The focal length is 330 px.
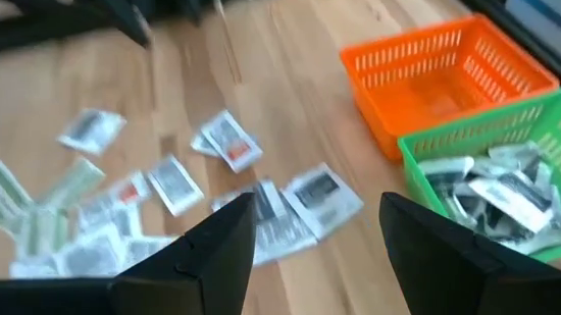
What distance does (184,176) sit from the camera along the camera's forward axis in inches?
12.43

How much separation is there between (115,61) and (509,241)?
0.459 m

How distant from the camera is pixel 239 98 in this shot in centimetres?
36.7

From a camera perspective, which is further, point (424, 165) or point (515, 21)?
point (515, 21)

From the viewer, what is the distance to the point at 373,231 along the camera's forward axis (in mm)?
269

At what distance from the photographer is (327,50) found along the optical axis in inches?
15.60

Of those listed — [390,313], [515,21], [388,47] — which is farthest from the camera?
[515,21]

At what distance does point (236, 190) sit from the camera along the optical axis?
0.997ft

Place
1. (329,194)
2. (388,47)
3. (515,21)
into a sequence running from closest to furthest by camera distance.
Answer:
(329,194), (388,47), (515,21)

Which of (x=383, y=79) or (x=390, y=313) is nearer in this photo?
(x=390, y=313)

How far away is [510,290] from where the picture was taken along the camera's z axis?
5.2 cm

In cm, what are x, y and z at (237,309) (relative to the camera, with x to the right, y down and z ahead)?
(-1.1, 3.8, 8.4)

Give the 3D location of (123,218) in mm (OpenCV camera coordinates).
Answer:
(-138, 54, 297)

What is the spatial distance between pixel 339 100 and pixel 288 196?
12.5cm

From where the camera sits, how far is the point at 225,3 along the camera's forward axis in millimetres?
473

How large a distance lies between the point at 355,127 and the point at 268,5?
9.70 inches

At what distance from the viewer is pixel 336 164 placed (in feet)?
1.010

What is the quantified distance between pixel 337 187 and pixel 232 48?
0.769 feet

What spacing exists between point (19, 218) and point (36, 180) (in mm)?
40

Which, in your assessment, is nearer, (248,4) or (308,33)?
(308,33)

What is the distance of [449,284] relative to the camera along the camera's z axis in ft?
0.223

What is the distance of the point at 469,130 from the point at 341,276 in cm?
15.5

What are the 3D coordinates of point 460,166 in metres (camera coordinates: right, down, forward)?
(0.131, 0.007, 0.236)
